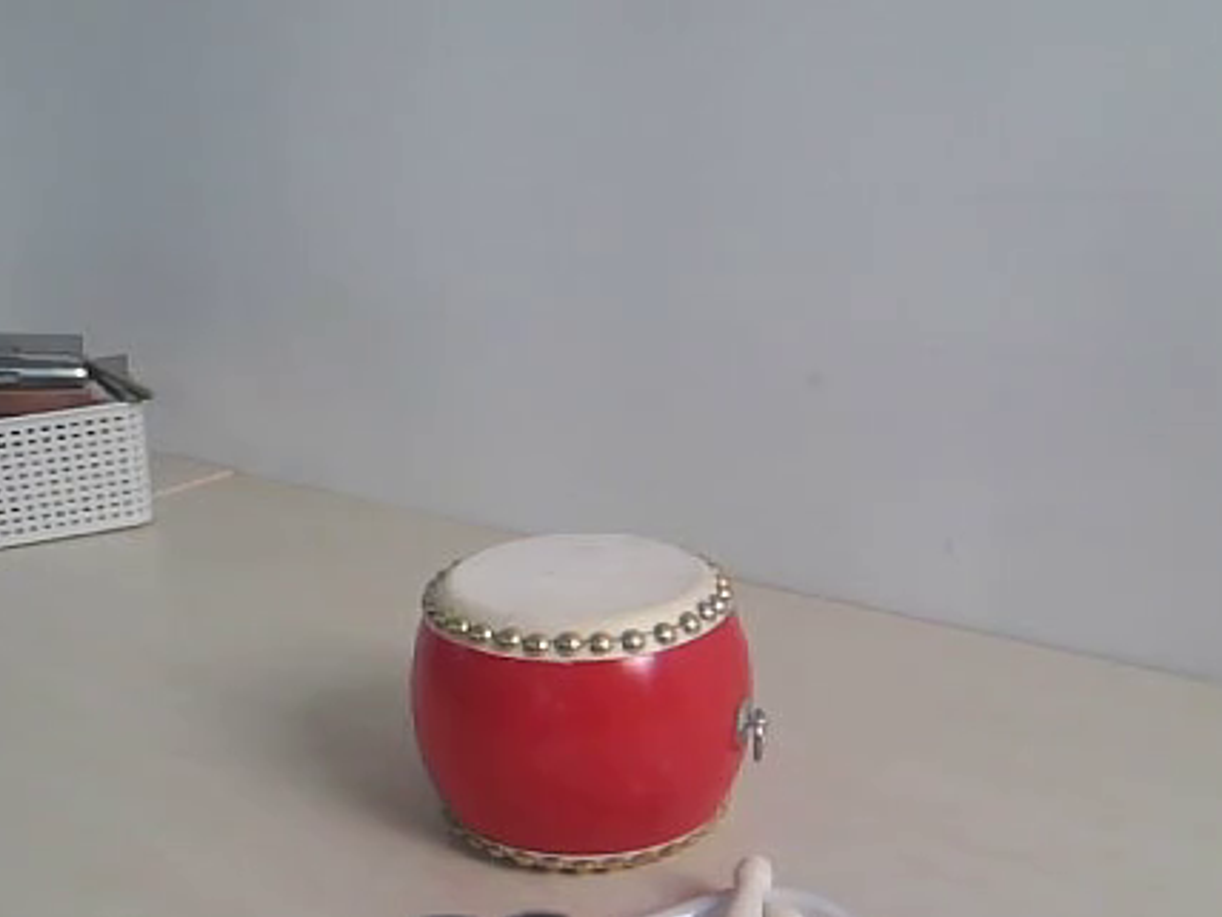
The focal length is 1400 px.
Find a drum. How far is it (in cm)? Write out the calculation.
Pixel: (589, 721)
Opposite edges: (418, 740), (748, 661)
Size in pixels = sqrt((748 - 418)^2 + (740 - 661)^2) = 339 px
True size ≈ 13.4 cm
Distance = focal length * true size / size in pixels = 1400 * 13.4 / 339 = 55.3 cm
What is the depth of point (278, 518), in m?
1.034
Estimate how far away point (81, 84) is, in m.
1.123
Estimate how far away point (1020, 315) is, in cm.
67.5
